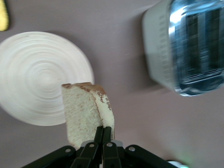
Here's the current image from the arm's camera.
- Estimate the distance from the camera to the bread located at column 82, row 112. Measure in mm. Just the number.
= 171
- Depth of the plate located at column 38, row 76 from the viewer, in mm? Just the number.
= 444
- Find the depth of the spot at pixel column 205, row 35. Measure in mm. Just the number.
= 301
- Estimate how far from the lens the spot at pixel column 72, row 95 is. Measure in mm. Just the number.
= 178
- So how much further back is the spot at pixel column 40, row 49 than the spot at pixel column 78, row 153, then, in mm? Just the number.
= 300
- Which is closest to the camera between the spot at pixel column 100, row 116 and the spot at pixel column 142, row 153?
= spot at pixel column 142, row 153
